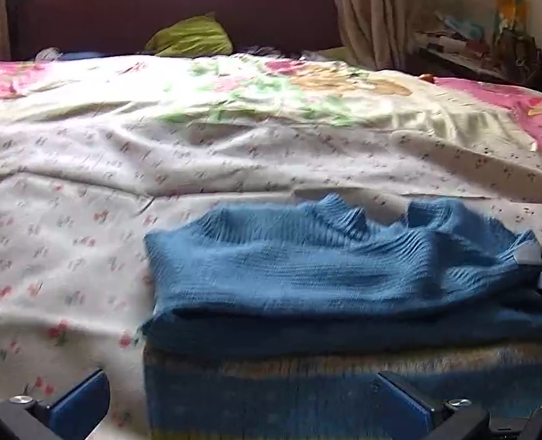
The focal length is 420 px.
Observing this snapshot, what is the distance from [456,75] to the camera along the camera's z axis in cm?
146.4

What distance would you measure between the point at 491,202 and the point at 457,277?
23.2 cm

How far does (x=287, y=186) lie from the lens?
413 millimetres

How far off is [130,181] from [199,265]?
198mm

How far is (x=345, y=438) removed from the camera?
19.4 cm

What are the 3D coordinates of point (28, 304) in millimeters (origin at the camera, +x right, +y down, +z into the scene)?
(-161, 52, 245)

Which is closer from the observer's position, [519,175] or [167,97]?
[519,175]

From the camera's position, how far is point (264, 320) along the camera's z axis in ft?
0.76

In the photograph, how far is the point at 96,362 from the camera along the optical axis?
0.743 ft

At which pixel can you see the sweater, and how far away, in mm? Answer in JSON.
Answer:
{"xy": [327, 273], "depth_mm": 274}

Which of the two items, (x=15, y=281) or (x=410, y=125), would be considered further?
(x=410, y=125)

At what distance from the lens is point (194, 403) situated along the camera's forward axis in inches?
8.12

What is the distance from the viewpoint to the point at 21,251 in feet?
0.95

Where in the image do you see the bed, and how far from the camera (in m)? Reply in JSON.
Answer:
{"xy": [21, 235], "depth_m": 0.304}

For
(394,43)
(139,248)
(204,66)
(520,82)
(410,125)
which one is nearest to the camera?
(139,248)

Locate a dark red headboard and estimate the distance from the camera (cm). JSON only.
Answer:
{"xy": [175, 13], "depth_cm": 185.6}

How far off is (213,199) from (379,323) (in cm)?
21.3

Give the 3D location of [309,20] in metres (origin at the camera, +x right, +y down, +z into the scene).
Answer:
(0.201, -0.995, 1.930)

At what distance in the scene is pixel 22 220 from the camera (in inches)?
12.63

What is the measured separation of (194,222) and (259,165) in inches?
5.11
